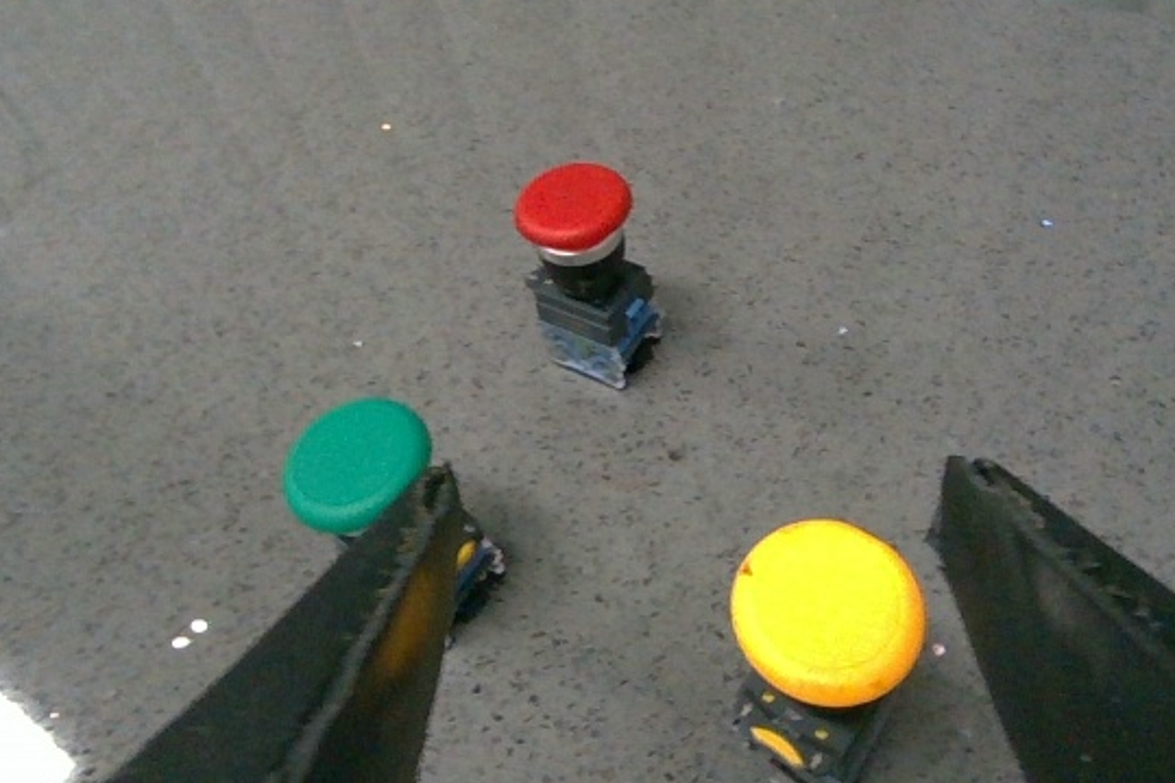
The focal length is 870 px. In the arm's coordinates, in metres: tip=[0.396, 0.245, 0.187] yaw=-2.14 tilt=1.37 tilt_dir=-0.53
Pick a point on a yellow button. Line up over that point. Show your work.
Yellow button: pixel (829, 613)
Spot straight below the gripper: below the picture
Gap right in the picture ~ 0.024 m
Gap up in the picture ~ 0.026 m
Picture right, in the arm's axes = (cos(yaw), sin(yaw)) = (cos(-2.14), sin(-2.14)) = (-0.539, -0.842)
Picture up, in the arm's axes = (-sin(yaw), cos(yaw)) = (0.842, -0.539)
Move = gap right * picture right + gap up * picture up = 0.024 * (-0.539, -0.842) + 0.026 * (0.842, -0.539) = (0.009, -0.034) m
Target = tip + move = (0.396, 0.245) + (0.009, -0.034) = (0.405, 0.211) m
Distance to move = sqrt(0.009**2 + (-0.034)**2) = 0.035 m
Lined up before the move (within 0.02 m)? 0.035 >= 0.02, so no
